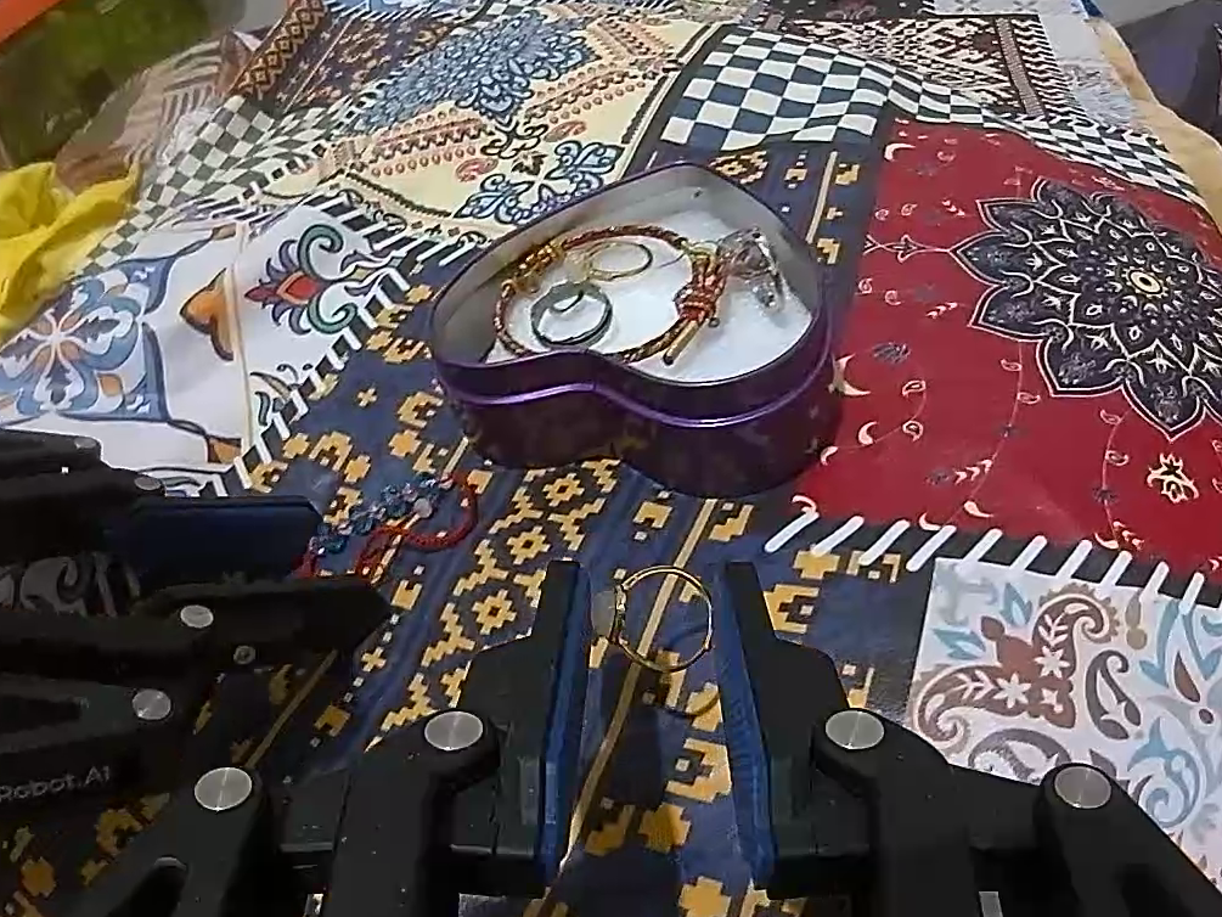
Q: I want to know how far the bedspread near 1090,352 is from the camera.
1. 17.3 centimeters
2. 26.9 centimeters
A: 1
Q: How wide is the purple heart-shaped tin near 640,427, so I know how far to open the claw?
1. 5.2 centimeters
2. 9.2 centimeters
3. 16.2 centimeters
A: 2
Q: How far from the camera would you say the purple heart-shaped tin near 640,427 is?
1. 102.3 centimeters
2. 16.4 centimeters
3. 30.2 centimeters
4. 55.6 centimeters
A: 2
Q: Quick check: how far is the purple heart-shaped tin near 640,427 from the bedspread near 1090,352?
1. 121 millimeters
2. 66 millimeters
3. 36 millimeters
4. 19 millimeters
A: 1
